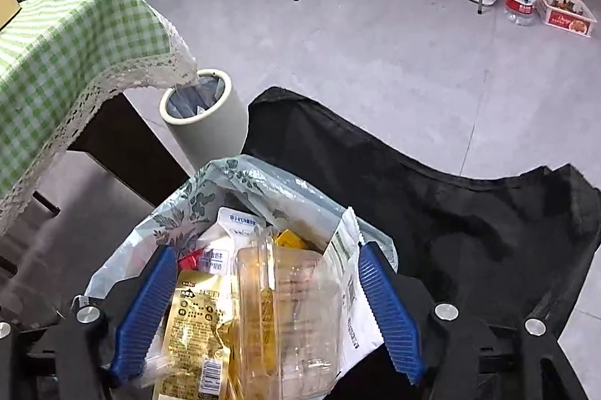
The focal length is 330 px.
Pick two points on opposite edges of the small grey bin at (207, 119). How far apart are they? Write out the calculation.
Real span: about 20.1 cm
Edges: (173, 135), (241, 101)
Span in pixels = sqrt((241 - 173)^2 + (135 - 101)^2) = 76 px
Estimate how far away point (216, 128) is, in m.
0.821
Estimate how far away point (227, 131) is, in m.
0.850
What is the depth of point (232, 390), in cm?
22.4
